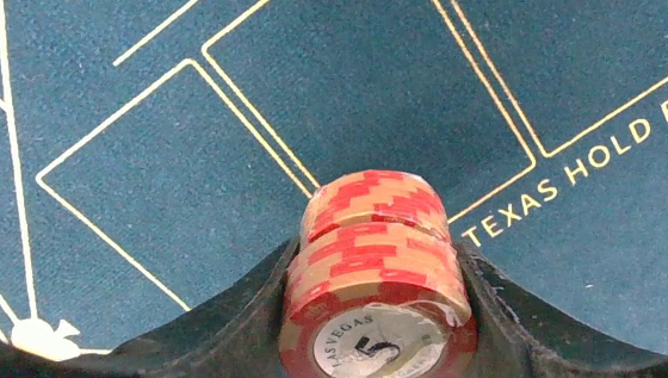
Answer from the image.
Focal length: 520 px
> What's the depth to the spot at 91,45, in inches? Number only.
5.6
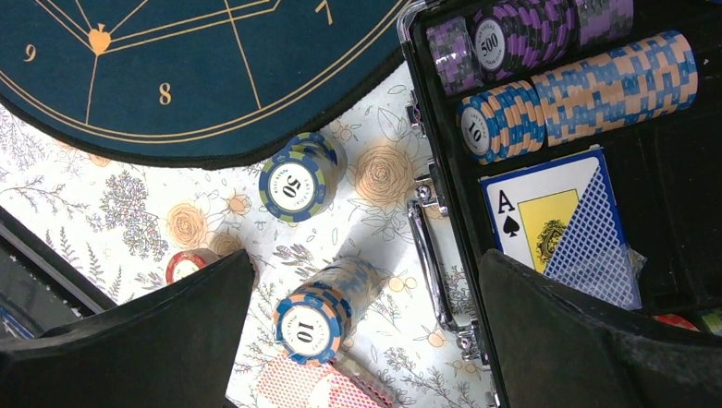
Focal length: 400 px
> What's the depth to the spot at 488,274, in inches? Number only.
5.4
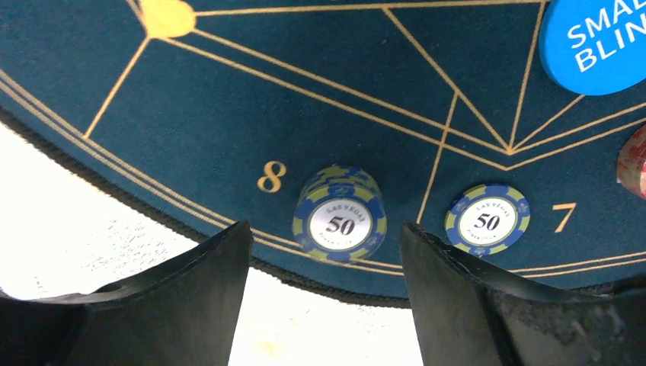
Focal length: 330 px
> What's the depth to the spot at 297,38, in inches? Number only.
5.1
